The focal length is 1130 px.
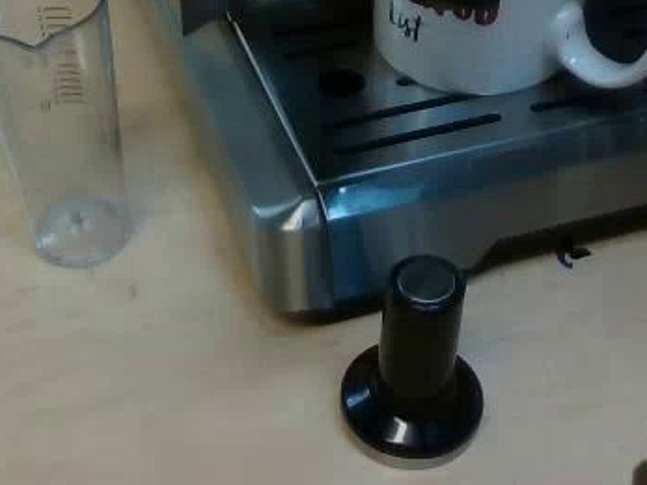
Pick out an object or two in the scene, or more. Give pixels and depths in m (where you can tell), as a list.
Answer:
- black knob (414,366): 0.365 m
- clear measuring glass (49,109)

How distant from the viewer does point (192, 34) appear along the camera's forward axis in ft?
1.558

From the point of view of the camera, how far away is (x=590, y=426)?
40.0 cm

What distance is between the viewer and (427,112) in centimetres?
43.2

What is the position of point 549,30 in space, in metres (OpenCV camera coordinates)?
(0.082, -0.077, 0.423)

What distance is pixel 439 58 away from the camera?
431 millimetres

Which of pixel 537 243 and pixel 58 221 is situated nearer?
pixel 58 221

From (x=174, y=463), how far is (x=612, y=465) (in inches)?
5.89

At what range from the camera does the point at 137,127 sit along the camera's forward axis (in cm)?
51.1

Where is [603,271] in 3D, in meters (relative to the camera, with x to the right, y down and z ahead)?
(0.110, 0.012, 0.454)

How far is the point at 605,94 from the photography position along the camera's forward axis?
44.1 cm

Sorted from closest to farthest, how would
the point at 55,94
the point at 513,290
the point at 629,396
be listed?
the point at 55,94
the point at 629,396
the point at 513,290

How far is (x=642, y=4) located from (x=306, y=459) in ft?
0.790

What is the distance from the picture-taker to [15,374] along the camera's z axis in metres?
0.411

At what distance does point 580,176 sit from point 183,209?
161 mm

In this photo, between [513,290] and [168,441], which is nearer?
[168,441]

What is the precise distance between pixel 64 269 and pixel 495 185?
0.172 metres

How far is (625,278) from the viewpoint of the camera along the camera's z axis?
0.451 metres
